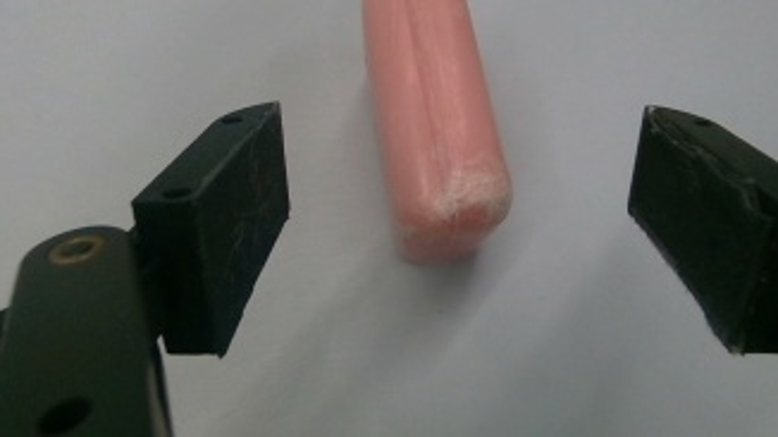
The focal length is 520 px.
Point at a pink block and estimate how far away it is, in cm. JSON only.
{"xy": [435, 108], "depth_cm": 13.4}
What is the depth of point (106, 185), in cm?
17.5
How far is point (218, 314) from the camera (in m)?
0.079
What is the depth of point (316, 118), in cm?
18.8
